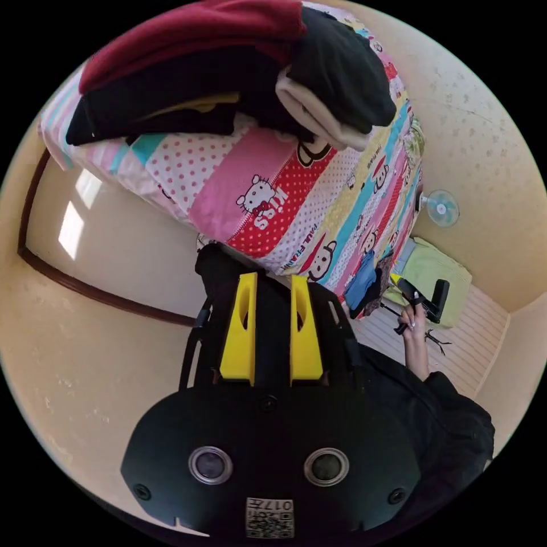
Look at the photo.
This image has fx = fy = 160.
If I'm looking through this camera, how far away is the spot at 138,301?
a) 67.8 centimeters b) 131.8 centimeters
a)
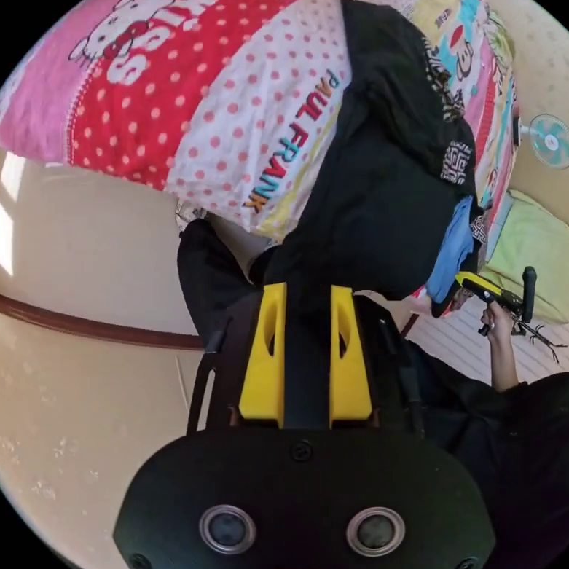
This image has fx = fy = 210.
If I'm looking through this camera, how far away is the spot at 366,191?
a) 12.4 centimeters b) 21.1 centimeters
b)
